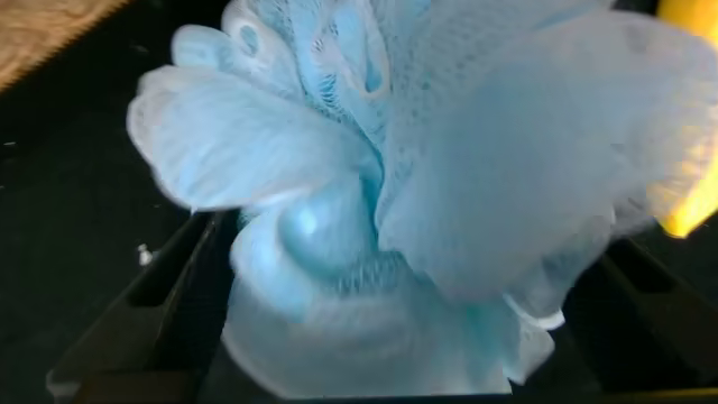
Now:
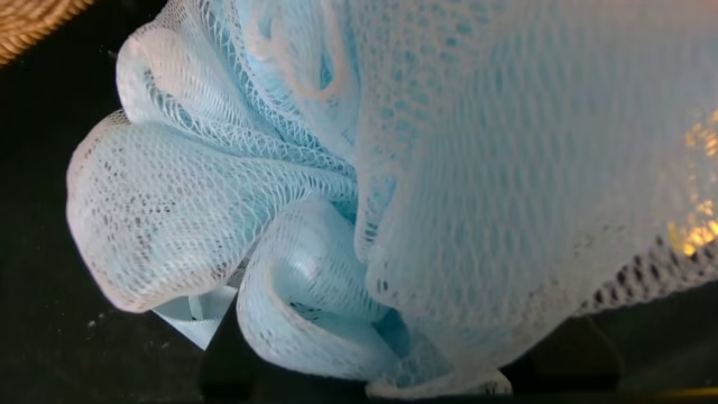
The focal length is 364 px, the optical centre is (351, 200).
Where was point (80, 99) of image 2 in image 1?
[114, 86]
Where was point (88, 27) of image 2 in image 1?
[123, 21]
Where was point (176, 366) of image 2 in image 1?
hidden
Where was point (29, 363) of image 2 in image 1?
[60, 338]
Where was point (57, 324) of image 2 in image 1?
[86, 301]
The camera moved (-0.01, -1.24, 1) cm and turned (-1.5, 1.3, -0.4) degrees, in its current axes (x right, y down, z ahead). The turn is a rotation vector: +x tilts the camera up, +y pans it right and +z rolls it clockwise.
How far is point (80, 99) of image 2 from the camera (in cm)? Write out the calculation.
Same point in image 1: (114, 86)
Lens distortion: small
With the camera's turn undone = (114, 86) rotated by (1.5, -1.3, 0.4) degrees = (101, 72)
Disparity in y = 72 - 99 = -27 px
Pixels from centre = 72 - 200 = -128 px
Depth = (focal length * move down - pixels from centre * move ahead) / disparity = (364 * (-1.24) - (-128) * 1) / (-27) = (-451.36 - (-128)) / (-27) = -323.36 / (-27) = 12.0 cm
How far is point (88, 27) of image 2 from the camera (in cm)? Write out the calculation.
Same point in image 1: (123, 21)
Lens distortion: small
With the camera's turn undone = (123, 21) rotated by (1.5, -1.3, 0.4) degrees = (109, 5)
Disparity in y = 5 - 27 = -22 px
Pixels from centre = 5 - 200 = -195 px
Depth = (focal length * move down - pixels from centre * move ahead) / disparity = (364 * (-1.24) - (-195) * 1) / (-22) = (-451.36 - (-195)) / (-22) = -256.36 / (-22) = 11.7 cm
